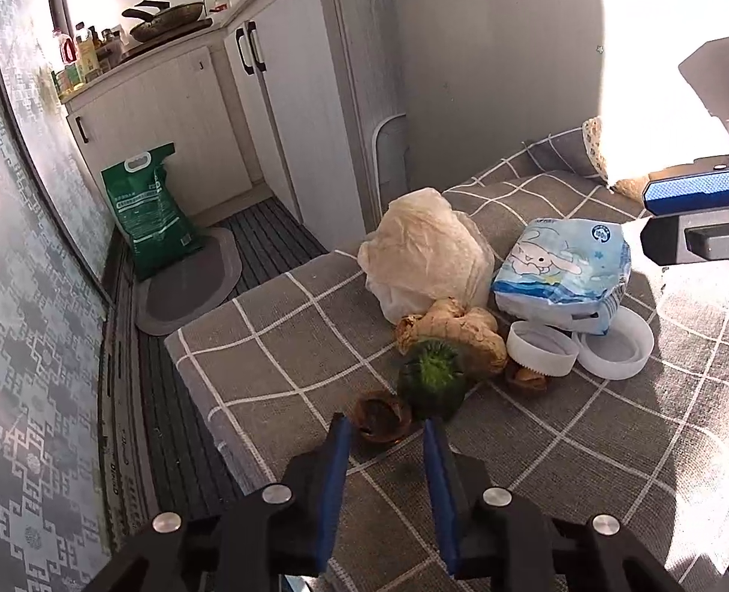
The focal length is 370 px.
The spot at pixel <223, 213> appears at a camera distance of 52.2 inches.
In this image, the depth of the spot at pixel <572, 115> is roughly 9.3 inches.
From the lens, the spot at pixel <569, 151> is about 9.2 inches away.
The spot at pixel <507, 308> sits 6.0 inches from the camera.
